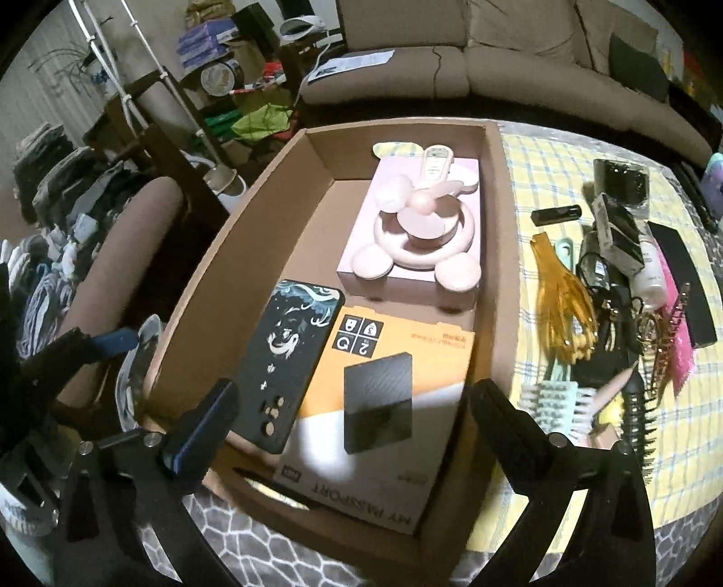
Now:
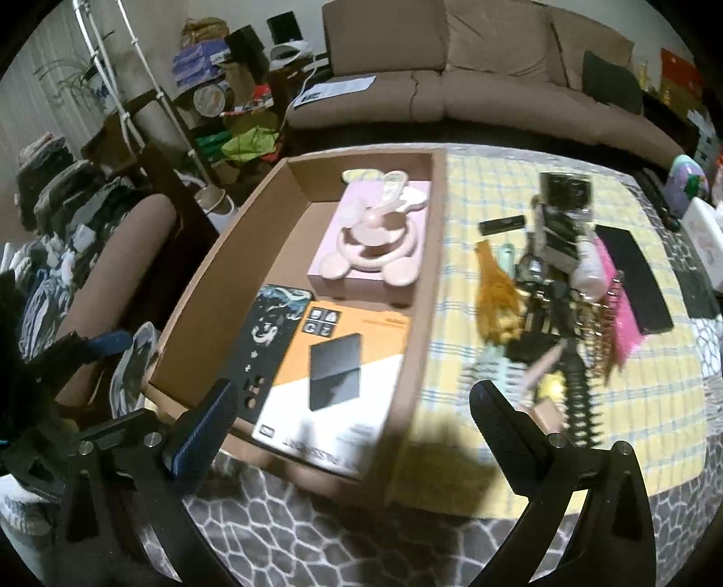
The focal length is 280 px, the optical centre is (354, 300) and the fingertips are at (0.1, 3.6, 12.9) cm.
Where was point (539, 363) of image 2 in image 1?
[607, 387]
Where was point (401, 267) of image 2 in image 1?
[459, 267]
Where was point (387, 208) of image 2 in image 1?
[438, 190]
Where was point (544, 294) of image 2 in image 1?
[612, 303]
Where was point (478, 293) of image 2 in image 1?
[538, 297]
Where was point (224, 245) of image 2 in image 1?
[234, 228]
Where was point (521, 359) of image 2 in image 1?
[590, 383]
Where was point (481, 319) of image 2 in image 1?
[542, 328]
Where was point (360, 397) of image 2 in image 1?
[412, 438]
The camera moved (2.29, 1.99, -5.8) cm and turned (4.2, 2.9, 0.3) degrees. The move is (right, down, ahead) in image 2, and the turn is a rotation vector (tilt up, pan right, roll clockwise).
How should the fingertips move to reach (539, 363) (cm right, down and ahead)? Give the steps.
Match in image 1: (607, 387)
Lens distortion: too large to triangulate
Depth by eye ≈ 19.5 cm
Right of the camera ≈ 15.6 cm
Down from the camera ≈ 5.3 cm
Offset = (right, down, depth) - fingertips = (15.6, 5.3, 19.5) - (0.1, 3.6, 12.9) = (15.5, 1.7, 6.6) cm
Would the fingertips close on that exact spot? no
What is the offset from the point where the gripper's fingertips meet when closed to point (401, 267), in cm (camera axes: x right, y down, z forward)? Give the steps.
Match in image 1: (459, 267)
Lens distortion: too large to triangulate
Depth by eye ≈ 25.3 cm
Right of the camera = (x - centre x) × depth / focal length = (401 - 354) × 25.3 / 280 = 4.2 cm
Down from the camera = (y - centre y) × depth / focal length = (267 - 300) × 25.3 / 280 = -3.0 cm
Offset = (right, down, depth) - fingertips = (4.2, -3.0, 25.3) - (0.1, 3.6, 12.9) = (4.1, -6.6, 12.4) cm
Would the fingertips close on that exact spot? no
